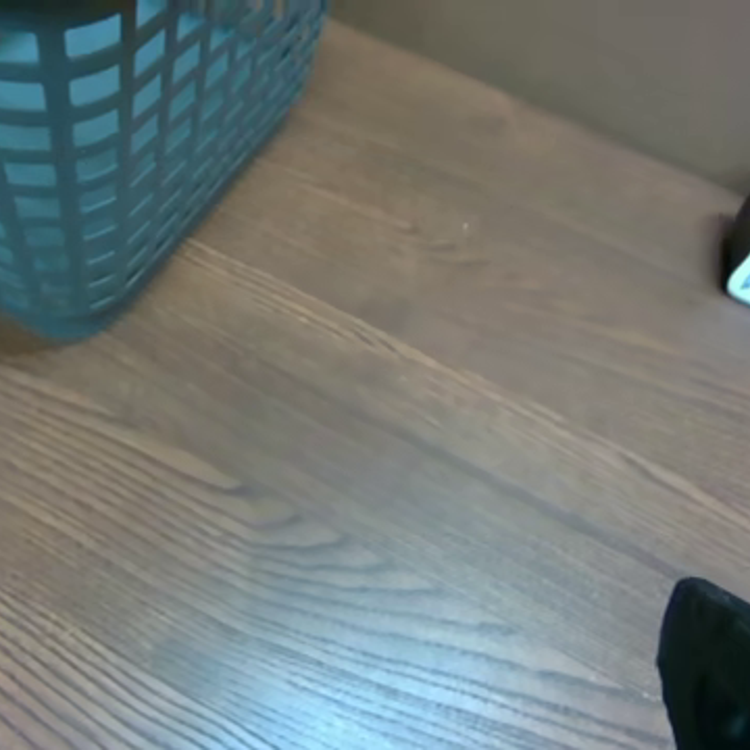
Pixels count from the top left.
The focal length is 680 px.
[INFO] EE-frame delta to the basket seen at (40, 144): 10.9 cm to the left, then 3.4 cm up, then 23.7 cm forward
